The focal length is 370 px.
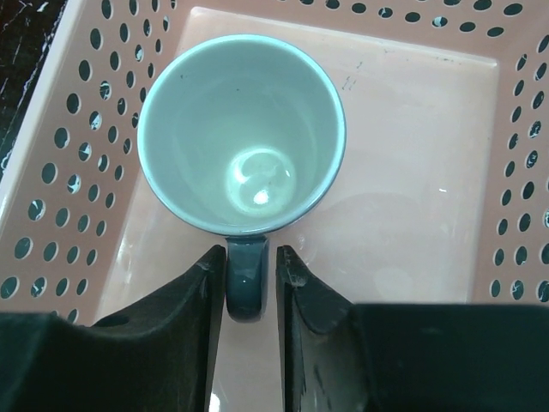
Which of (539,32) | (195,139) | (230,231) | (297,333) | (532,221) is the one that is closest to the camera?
(297,333)

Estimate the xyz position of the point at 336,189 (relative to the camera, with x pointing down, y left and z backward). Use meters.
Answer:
(-0.009, -0.034, -0.206)

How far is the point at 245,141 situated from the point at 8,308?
11.0 centimetres

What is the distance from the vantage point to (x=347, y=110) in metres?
0.215

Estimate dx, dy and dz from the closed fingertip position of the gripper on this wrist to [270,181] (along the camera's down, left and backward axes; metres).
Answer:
(-0.030, -0.009, -0.011)

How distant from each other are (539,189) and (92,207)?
201mm

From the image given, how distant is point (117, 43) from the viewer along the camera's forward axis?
167 millimetres

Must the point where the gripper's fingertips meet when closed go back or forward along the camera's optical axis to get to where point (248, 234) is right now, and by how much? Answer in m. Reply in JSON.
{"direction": "back", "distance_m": 0.036}

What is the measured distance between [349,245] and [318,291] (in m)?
0.110

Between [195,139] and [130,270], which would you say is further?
[130,270]

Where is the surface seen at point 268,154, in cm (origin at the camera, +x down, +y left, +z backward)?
(-2.2, 0.2, -15.9)

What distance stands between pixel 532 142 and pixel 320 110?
114mm

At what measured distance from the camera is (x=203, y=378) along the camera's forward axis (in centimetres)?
9.8

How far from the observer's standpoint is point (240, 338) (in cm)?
19.2

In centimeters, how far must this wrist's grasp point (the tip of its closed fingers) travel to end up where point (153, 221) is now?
8.2

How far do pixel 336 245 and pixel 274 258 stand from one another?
34 mm

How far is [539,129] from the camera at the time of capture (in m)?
0.174

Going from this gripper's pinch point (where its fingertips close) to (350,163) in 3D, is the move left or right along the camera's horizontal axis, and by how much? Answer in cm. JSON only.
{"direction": "right", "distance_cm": 5.3}

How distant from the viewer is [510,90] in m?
0.200

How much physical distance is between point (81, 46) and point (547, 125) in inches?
7.88

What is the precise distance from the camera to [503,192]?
7.36 inches

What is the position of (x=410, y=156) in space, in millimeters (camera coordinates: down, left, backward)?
(-27, -76, -209)

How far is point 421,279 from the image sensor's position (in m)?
0.195

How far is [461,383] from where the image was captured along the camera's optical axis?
0.030 metres

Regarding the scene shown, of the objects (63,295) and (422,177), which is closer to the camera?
(63,295)

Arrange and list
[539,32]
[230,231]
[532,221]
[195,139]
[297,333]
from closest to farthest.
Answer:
1. [297,333]
2. [230,231]
3. [195,139]
4. [532,221]
5. [539,32]

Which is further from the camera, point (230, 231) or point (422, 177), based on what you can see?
point (422, 177)
